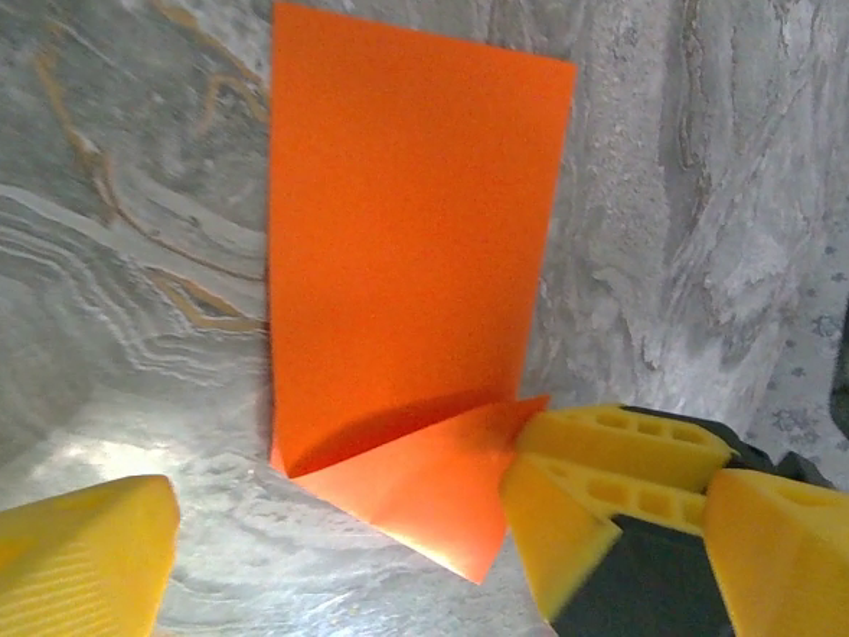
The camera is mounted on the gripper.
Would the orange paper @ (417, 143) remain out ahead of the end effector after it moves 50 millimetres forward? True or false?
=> true
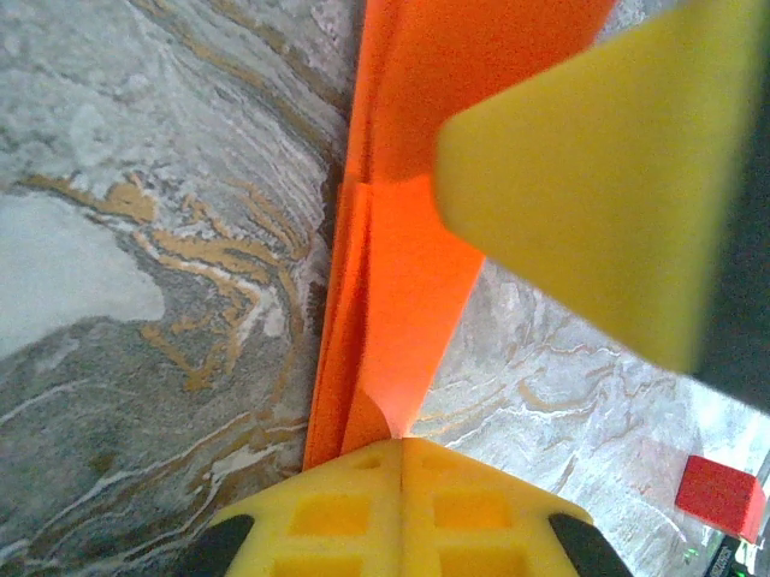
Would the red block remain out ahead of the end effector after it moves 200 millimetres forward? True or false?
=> false
